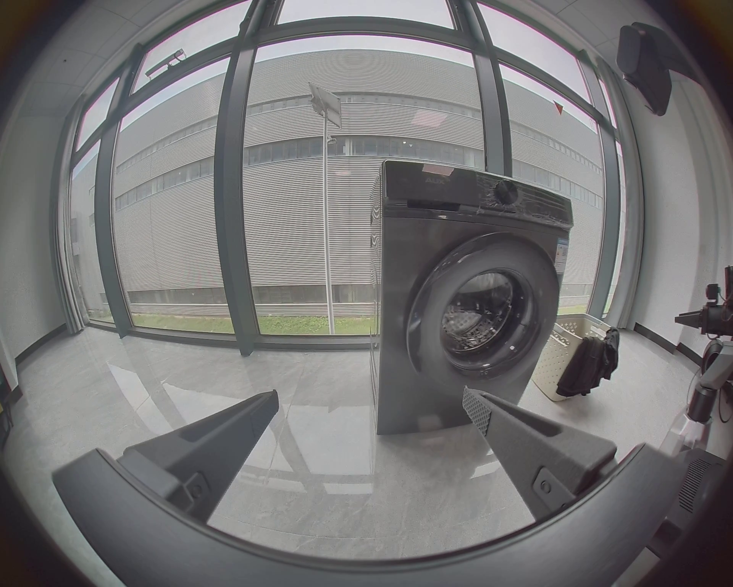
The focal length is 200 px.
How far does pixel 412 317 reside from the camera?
1.388ft

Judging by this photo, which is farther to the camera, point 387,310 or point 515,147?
point 515,147

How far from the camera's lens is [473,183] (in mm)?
368

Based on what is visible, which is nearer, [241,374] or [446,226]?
[446,226]

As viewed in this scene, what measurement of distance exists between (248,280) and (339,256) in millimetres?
554

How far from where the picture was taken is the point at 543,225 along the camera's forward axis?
15.42 inches

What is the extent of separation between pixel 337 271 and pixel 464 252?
784 mm

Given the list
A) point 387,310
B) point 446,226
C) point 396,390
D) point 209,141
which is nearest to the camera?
point 446,226

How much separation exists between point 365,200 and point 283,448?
1.133m

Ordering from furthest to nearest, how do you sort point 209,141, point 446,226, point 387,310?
point 209,141 > point 387,310 > point 446,226

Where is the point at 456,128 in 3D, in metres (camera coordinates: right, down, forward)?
(0.506, -0.917, 0.849)

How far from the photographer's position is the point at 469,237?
0.404 m

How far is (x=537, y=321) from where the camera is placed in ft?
1.500

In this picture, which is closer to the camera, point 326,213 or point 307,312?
point 326,213

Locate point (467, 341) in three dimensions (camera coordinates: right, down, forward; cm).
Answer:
(32.4, 15.6, 58.2)

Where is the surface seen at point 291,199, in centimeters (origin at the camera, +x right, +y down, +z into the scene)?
(-39.2, -49.3, 95.0)

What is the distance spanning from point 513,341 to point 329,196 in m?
1.011

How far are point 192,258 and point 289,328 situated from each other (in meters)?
0.799

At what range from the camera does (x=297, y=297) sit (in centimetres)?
111.8

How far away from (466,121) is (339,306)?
1.321 m

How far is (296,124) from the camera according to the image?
0.819 metres

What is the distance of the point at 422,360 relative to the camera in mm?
459

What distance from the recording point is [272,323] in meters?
1.163
